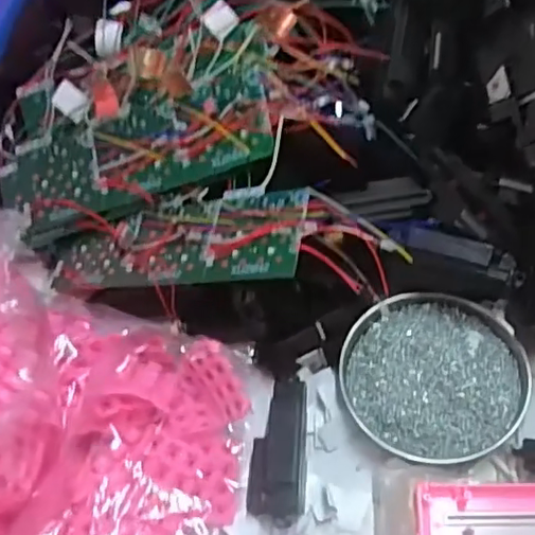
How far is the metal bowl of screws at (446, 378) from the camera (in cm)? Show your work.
Edge pixels: (337, 381), (532, 382)
Actual size ≈ 14.4 cm
Apparent size = √((532 − 337)² + (382 − 381)²) = 195 px
Focal length ≈ 630 px
Depth = focal length × actual size / apparent size = 630 × 14.4 / 195 = 46.5 cm
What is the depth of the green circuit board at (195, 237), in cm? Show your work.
Edge pixels: (55, 259), (305, 230)
Actual size ≈ 18.5 cm
Apparent size = √((305 − 55)² + (259 − 230)²) = 252 px
Depth = focal length × actual size / apparent size = 630 × 18.5 / 252 = 46.2 cm
